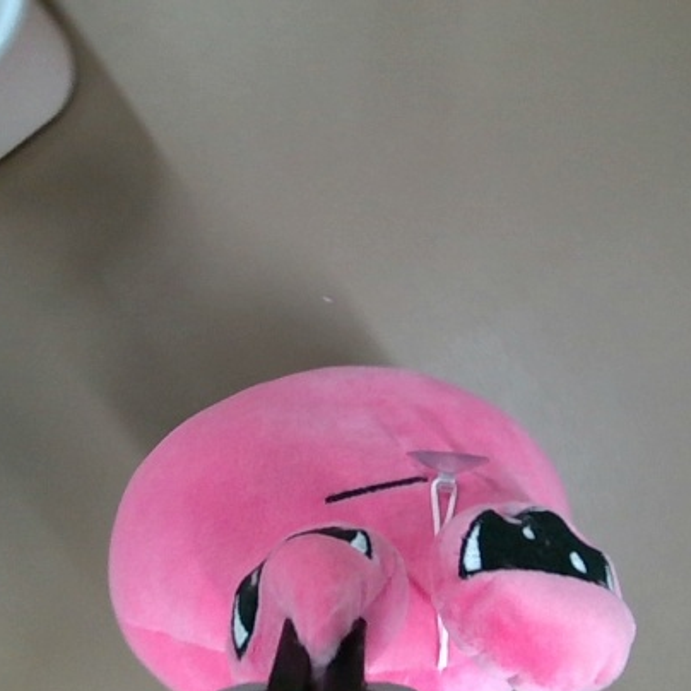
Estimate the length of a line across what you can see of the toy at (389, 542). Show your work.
Real span ≈ 21.2 cm
Endpoints: (114, 523), (606, 558)
Span in pixels = sqrt((606 - 114)^2 + (558 - 523)^2) = 493 px
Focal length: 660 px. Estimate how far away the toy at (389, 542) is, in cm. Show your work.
Distance from the camera = focal length * real span / span in pixels = 660 * 21.2 / 493 = 28.4 cm
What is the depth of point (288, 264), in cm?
50.3
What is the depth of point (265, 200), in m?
0.498
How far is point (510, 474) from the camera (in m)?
0.293
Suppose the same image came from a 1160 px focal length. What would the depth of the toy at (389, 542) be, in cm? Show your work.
Distance from the camera = focal length * real span / span in pixels = 1160 * 21.2 / 493 = 49.9 cm
